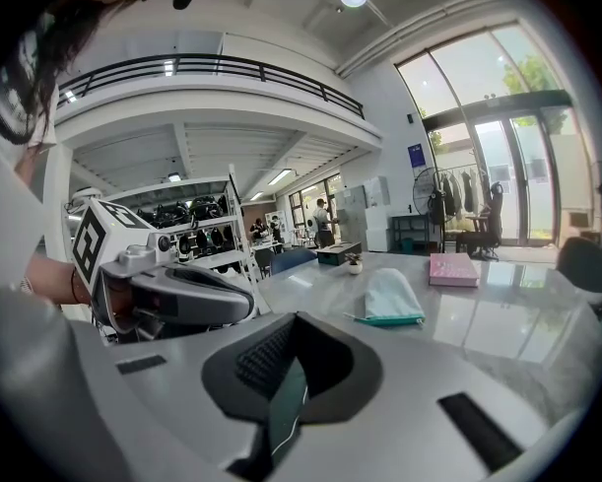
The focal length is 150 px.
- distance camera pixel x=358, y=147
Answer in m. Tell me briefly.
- Somewhere near 3.24 m.
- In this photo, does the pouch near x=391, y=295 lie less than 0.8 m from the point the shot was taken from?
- yep
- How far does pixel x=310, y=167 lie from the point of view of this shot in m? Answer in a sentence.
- Its depth is about 4.28 m.
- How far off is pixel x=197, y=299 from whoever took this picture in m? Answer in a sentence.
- The depth is 0.09 m.
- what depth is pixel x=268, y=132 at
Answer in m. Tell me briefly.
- Roughly 2.20 m from the viewpoint.
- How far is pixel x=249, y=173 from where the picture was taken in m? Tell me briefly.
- Estimated at 3.82 m.
